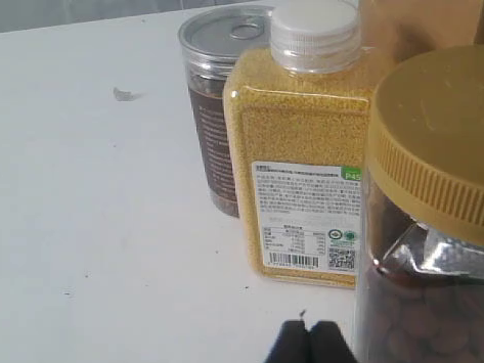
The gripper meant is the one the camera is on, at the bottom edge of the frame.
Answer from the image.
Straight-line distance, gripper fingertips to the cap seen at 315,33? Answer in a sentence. Distance from the claw tips to the cap seen at 315,33 is estimated at 0.139 m.
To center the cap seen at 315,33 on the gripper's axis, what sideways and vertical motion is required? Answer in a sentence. It's 0.003 m right and 0.072 m up in the gripper's frame.
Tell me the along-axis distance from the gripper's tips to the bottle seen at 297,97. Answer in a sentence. Moving straight along its axis, the tool tip reaches the level of the bottle seen at 297,97 after 0.123 m.
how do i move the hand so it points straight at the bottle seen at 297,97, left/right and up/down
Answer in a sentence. The lateral and vertical move bringing the gripper in line with the bottle seen at 297,97 is 0.004 m left and 0.046 m up.
